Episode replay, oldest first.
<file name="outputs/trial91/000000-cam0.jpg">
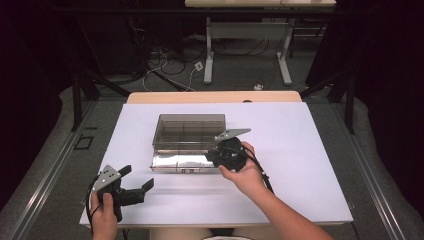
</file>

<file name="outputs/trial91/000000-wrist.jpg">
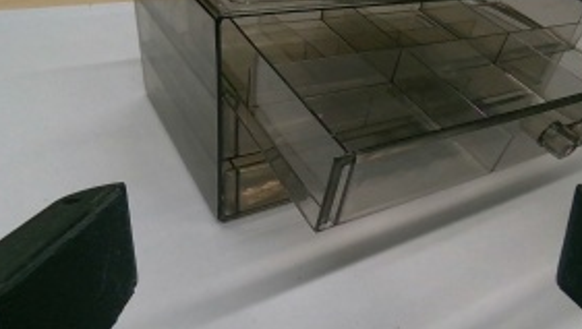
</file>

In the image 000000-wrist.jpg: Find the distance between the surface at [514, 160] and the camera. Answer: around 6.9 inches
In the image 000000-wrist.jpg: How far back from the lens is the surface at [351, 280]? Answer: around 8.3 inches
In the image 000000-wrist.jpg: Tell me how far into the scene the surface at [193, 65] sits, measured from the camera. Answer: around 7.8 inches
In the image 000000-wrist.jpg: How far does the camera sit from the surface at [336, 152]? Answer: around 5.0 inches
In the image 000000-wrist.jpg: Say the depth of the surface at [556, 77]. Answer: around 9.9 inches
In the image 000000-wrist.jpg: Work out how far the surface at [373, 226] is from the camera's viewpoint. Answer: around 9.4 inches
